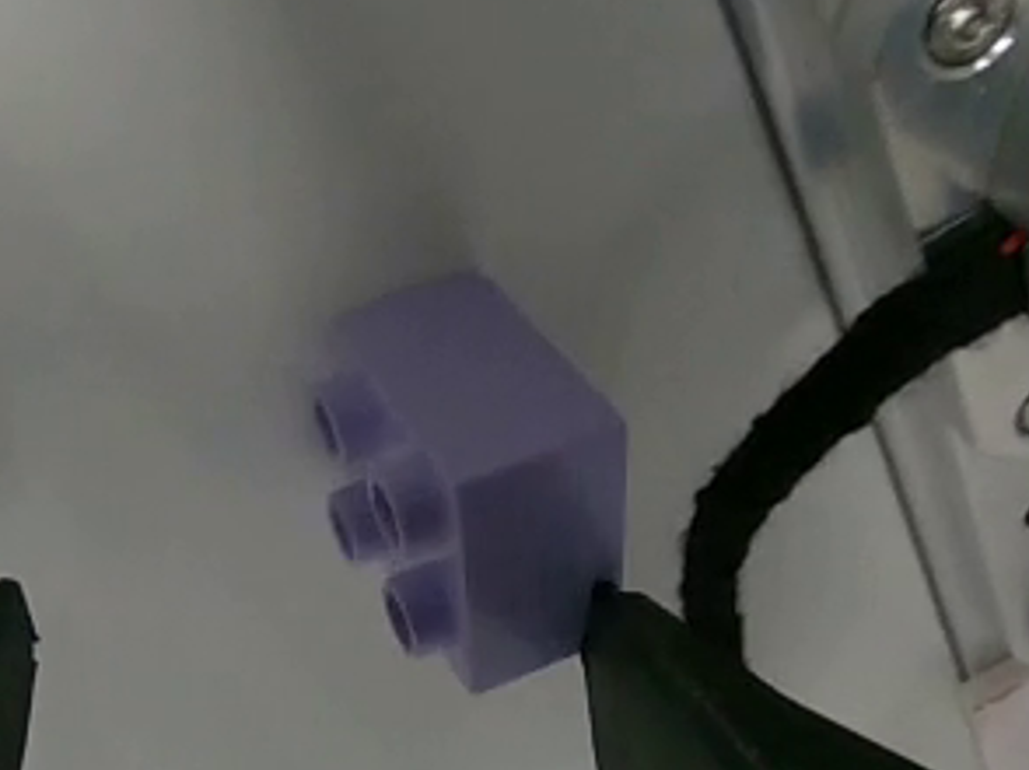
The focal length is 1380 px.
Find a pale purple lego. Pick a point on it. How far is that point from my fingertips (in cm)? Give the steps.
Where the fingertips would meet: pixel (304, 620), depth ≈ 14.9 cm
Pale purple lego: pixel (481, 456), depth ≈ 12.8 cm
Forward = object depth − fingertip depth = 12.8 − 14.9 = -2.1 cm
Right of the fingertips ≈ 1.7 cm
Down from the fingertips ≈ -1.8 cm
Total distance = √(forward² + right² + down²) = √((-2.1)² + 1.7² + (-1.8)²) = 3.2 cm
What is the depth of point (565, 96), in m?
0.144
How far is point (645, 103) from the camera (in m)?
0.147
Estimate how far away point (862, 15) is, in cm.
13.4
